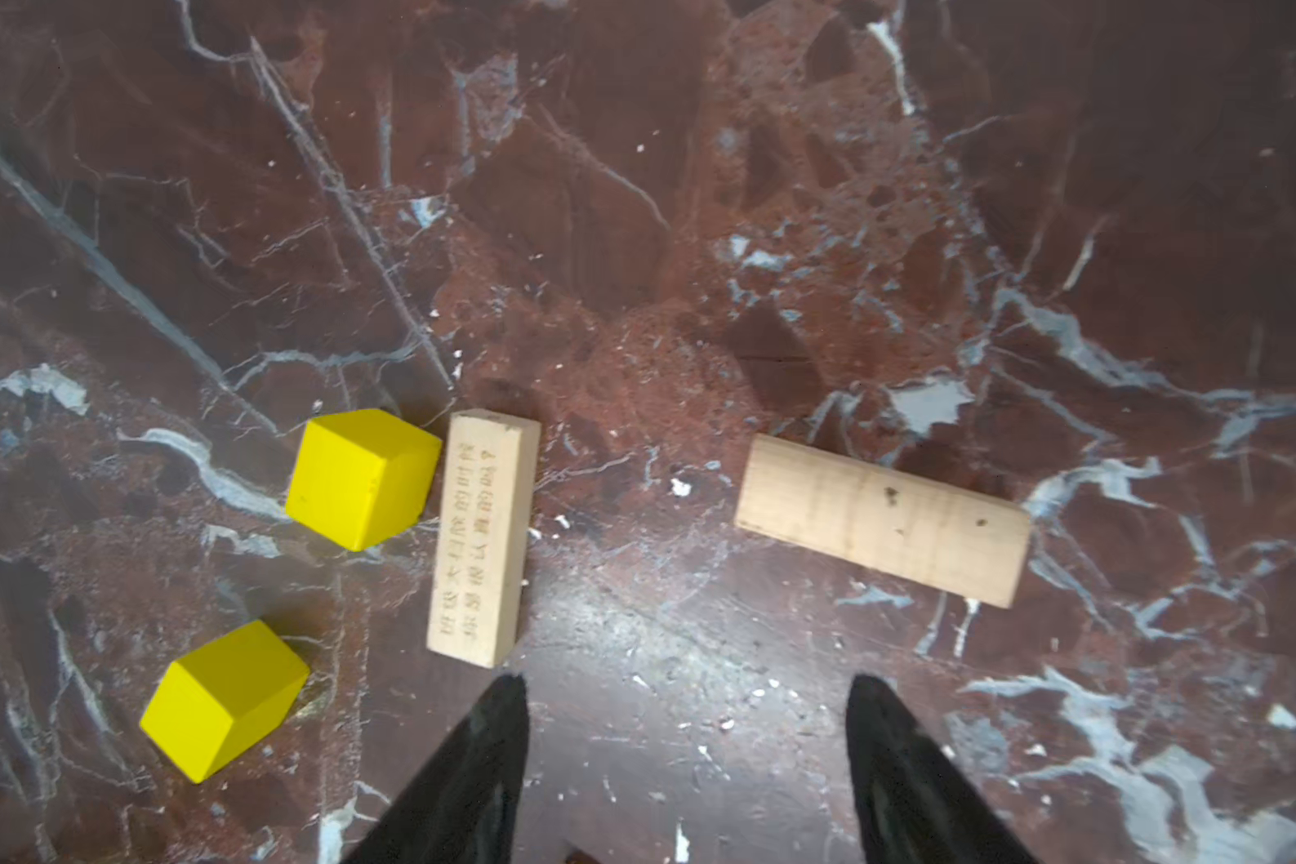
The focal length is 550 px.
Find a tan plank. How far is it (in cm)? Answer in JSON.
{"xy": [910, 527], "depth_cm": 15.0}
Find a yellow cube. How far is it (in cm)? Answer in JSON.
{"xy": [366, 458], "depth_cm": 16.7}
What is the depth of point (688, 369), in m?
0.175
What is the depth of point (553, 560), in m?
0.189
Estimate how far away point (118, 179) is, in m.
0.217
